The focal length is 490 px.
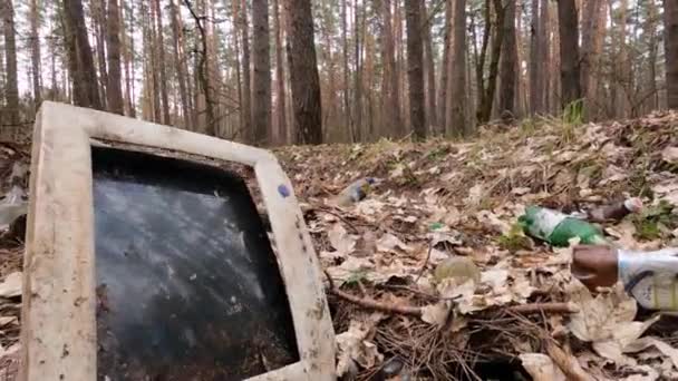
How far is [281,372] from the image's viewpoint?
2.93 ft

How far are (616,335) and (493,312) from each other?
0.84 ft

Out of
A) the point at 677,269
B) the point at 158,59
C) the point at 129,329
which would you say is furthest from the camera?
the point at 158,59

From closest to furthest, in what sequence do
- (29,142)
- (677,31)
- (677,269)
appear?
1. (677,269)
2. (29,142)
3. (677,31)

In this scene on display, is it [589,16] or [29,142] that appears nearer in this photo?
[29,142]

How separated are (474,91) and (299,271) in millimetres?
22241

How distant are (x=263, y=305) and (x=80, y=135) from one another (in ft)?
1.52

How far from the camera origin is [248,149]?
3.84 ft

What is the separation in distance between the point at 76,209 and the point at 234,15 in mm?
20199

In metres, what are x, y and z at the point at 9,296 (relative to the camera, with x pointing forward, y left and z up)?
(1.40, 0.94, -0.30)

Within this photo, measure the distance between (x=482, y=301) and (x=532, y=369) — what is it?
0.19 m

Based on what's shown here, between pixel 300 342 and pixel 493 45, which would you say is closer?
pixel 300 342

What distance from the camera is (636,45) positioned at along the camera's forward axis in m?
20.5

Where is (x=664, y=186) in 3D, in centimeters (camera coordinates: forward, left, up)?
(203, -134, 2)

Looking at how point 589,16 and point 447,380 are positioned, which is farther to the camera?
point 589,16

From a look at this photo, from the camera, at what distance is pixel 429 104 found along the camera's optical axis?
16109 mm

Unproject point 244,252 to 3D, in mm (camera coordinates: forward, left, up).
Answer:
(1038, 199, -131)

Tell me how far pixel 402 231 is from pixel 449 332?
996 mm

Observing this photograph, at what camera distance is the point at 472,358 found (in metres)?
1.10

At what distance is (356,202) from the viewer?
284 cm

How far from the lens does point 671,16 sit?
4.41 m

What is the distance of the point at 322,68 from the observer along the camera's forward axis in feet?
78.9

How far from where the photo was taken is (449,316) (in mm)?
1136
